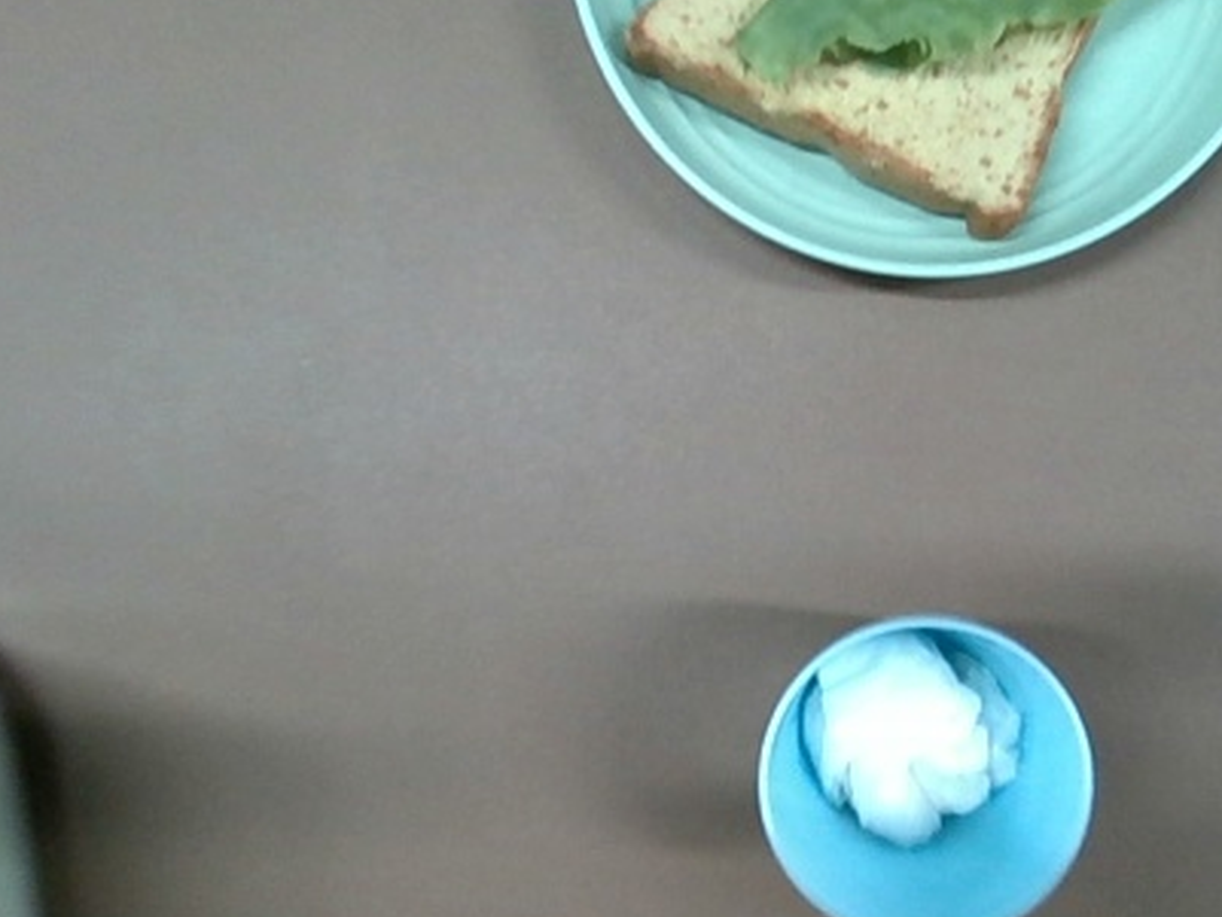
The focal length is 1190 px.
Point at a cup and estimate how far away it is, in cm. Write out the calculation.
Location: (994, 863)
Edges: (760, 781), (1092, 781)
Size in pixels = 1092 - 760 = 332 px
Real size ~ 8.2 cm
Distance from the camera = focal length * real size / size in pixels = 1190 * 8.2 / 332 = 29.4 cm
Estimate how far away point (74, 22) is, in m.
0.34
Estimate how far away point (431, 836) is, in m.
0.36
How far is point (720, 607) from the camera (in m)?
0.35
